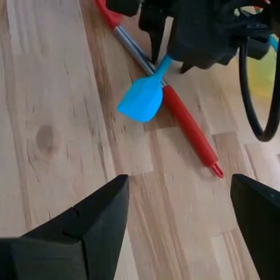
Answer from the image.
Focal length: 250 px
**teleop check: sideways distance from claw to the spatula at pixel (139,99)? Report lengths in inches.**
1.3 inches to the left

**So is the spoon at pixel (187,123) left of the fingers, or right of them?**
right

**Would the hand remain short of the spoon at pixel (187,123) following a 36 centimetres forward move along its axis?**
no

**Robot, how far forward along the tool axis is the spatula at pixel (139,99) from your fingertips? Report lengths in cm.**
17.9 centimetres

